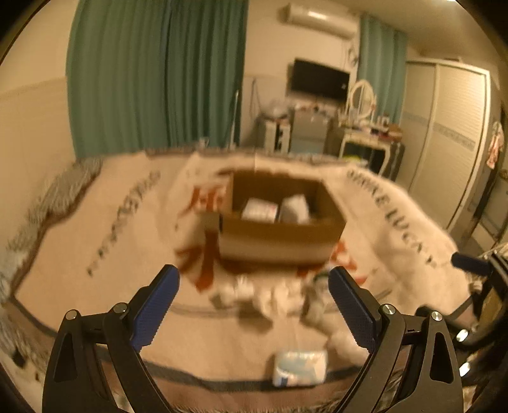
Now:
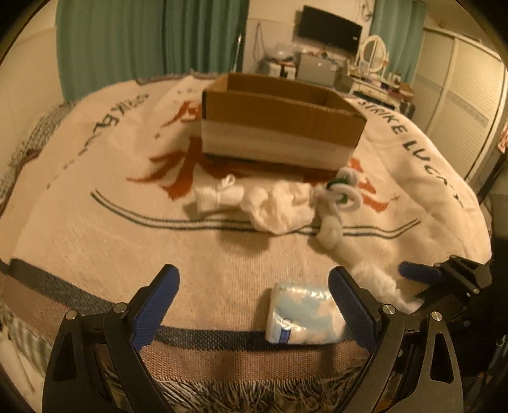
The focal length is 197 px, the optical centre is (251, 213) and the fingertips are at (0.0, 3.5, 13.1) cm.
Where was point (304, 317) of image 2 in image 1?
[296, 370]
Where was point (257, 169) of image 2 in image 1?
[262, 265]
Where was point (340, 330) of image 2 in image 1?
[320, 376]
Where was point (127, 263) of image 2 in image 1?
[174, 339]
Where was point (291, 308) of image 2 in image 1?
[288, 364]
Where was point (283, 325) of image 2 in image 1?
[283, 374]
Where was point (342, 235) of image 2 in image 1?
[324, 315]
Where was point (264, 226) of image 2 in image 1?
[269, 315]
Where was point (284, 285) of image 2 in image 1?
[283, 350]
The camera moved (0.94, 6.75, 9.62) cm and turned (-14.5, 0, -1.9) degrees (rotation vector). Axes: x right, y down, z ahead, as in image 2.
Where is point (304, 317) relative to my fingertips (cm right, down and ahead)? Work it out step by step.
Match in image 1: (296, 370)
Lens distortion: too large to triangulate
Estimated depth ≈ 14.1 cm
Right of the camera ≈ 4.4 cm
Down from the camera ≈ 8.6 cm
Offset = (right, down, depth) − fingertips = (4.4, 8.6, 14.1) − (0.0, 3.5, 13.1) = (4.4, 5.1, 1.0) cm
Between the fingers? no
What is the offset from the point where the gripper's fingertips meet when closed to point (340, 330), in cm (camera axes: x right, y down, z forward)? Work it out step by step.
Match in image 1: (320, 376)
Lens distortion: too large to triangulate
Estimated depth ≈ 13.8 cm
Right of the camera ≈ 7.8 cm
Down from the camera ≈ 10.4 cm
Offset = (right, down, depth) − fingertips = (7.8, 10.4, 13.8) − (0.0, 3.5, 13.1) = (7.8, 6.9, 0.7) cm
Between the fingers? no
